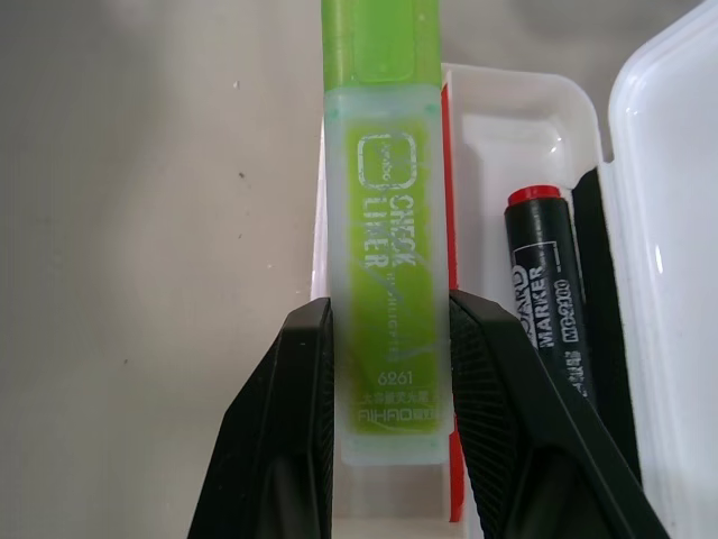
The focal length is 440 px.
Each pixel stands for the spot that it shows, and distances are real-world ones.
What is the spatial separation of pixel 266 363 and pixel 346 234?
3.1 cm

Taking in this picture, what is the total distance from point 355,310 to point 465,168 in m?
0.094

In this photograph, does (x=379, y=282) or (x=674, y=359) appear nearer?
(x=379, y=282)

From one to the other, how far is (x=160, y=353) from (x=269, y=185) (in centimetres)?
6.3

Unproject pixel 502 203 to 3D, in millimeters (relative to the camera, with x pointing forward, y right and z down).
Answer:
(161, 54, -24)

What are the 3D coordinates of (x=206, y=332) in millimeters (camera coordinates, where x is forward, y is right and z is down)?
(135, -45, 20)

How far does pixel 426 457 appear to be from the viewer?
90 millimetres

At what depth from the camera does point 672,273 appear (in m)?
0.124

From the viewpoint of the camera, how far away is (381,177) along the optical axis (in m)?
0.088

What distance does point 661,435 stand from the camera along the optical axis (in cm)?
12.3

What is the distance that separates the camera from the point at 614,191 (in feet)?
0.461

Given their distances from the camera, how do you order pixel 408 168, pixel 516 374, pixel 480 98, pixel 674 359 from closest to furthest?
pixel 516 374 → pixel 408 168 → pixel 674 359 → pixel 480 98

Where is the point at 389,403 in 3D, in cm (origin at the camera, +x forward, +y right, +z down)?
(8.9, 0.7, 2.7)

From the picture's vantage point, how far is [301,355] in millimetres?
71

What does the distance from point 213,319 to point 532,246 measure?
10.3cm

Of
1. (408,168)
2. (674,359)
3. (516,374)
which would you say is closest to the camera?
(516,374)

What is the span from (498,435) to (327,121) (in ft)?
0.217

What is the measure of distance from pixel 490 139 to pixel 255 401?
138mm

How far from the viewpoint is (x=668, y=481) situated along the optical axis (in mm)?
121

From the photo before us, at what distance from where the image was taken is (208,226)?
0.142 meters

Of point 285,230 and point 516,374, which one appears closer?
point 516,374

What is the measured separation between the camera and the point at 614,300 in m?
0.140

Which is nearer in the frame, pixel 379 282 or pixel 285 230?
pixel 379 282
